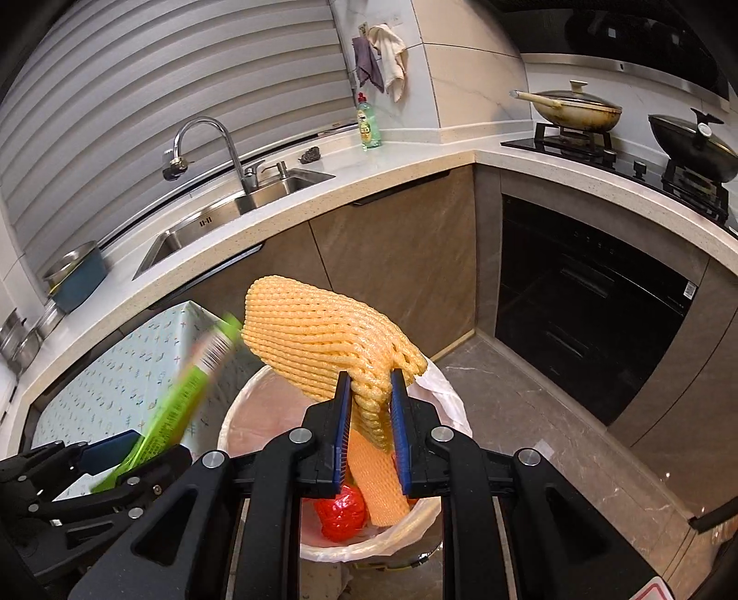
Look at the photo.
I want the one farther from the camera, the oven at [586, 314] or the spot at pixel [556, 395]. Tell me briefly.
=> The spot at pixel [556, 395] is further away.
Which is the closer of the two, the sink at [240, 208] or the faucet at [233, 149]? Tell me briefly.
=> The faucet.
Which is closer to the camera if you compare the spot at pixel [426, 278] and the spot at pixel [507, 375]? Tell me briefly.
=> It looks like the spot at pixel [426, 278] is nearer.
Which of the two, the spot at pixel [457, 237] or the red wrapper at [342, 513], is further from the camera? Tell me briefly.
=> Farther: the spot at pixel [457, 237]
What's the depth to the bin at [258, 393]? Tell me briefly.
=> Looks like 31.5 centimetres.
